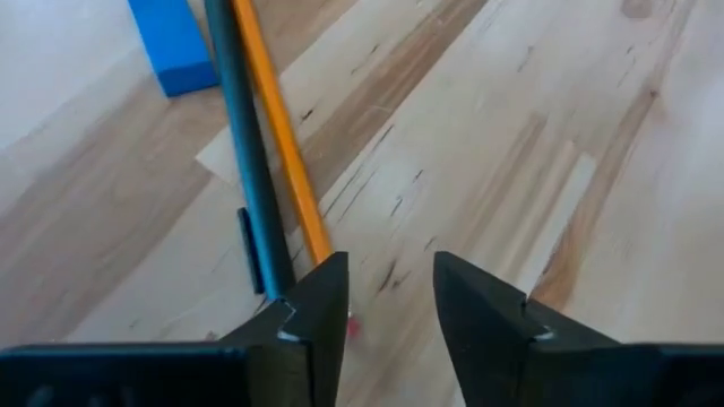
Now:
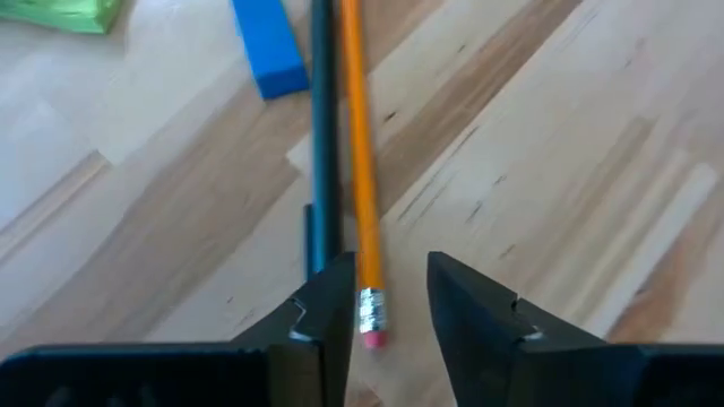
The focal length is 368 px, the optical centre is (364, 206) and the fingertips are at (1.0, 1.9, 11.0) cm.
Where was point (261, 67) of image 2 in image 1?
[164, 62]
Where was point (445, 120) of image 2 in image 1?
[362, 118]
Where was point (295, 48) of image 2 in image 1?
[202, 43]
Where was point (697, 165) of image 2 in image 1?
[581, 154]
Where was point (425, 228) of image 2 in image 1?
[351, 223]
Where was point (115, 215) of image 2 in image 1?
out of view
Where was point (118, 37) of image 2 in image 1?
out of view
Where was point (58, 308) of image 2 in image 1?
out of view
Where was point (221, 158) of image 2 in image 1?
[118, 161]
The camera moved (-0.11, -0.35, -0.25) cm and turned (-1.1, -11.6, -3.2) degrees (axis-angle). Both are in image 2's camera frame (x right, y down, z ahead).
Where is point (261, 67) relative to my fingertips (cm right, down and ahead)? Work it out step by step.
Same point in image 1: (164, 62)
Lens distortion: small
With the camera's turn undone = (164, 62) rotated by (1.1, 11.6, 3.2) degrees = (259, 58)
Disparity in y = 58 - 67 = -9 px, too small to triangulate
Estimated depth: about 14.2 cm
Right of the camera = (x - centre x) * depth / focal length = (261 - 364) * 14.2 / 368 = -4.0 cm
Down from the camera = (y - centre y) * depth / focal length = (67 - 206) * 14.2 / 368 = -5.4 cm
Offset = (right, down, depth) - fingertips = (-4.0, -5.4, 14.2) - (1.0, 1.9, 11.0) = (-5.0, -7.3, 3.2) cm
Between the fingers? no
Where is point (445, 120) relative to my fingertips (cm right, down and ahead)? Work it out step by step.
Same point in image 1: (362, 118)
Lens distortion: small
With the camera's turn undone = (362, 118) rotated by (1.1, 11.6, 3.2) degrees = (443, 111)
Disparity in y = 111 - 120 = -9 px, too small to triangulate
Estimated depth: about 14.9 cm
Right of the camera = (x - centre x) * depth / focal length = (445 - 364) * 14.9 / 368 = 3.3 cm
Down from the camera = (y - centre y) * depth / focal length = (120 - 206) * 14.9 / 368 = -3.5 cm
Offset = (right, down, depth) - fingertips = (3.3, -3.5, 14.9) - (1.0, 1.9, 11.0) = (2.3, -5.4, 3.9) cm
Between the fingers? no
